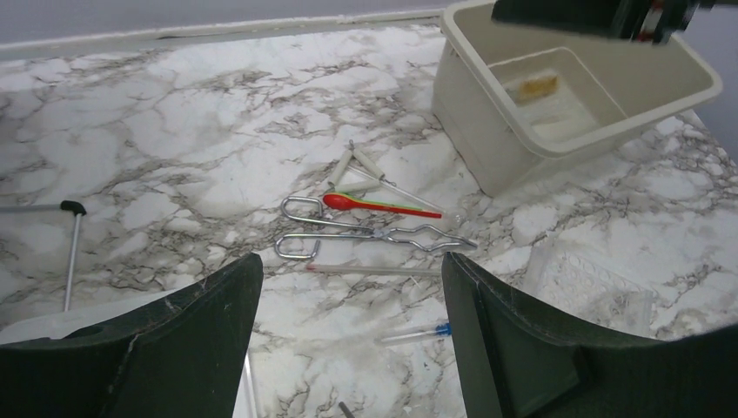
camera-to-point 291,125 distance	19.5 inches
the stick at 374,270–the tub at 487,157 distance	7.4 inches
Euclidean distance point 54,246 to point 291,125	11.4 inches
